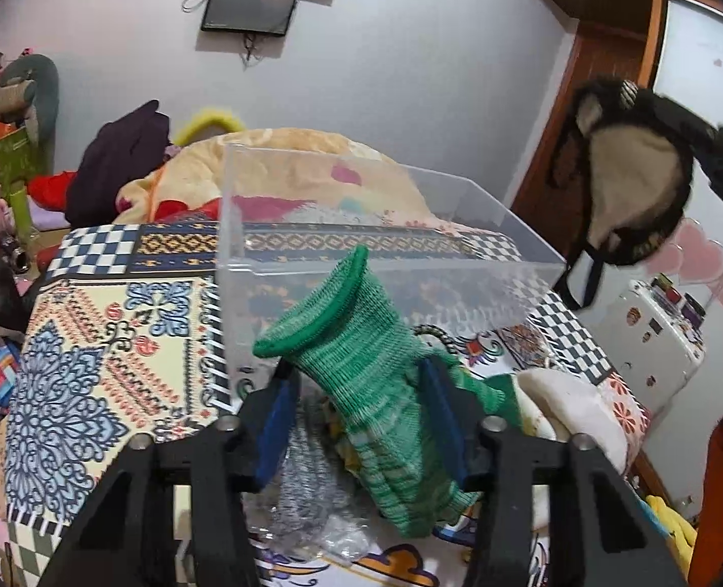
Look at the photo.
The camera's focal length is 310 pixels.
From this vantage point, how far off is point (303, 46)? Along the camera's viewing axis, point (303, 46) is 111.8 cm out.
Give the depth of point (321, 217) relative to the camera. The depth of point (321, 217) is 29.4 cm.
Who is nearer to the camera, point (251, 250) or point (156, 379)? Of point (251, 250) and point (156, 379), the one in front from the camera's view is point (156, 379).
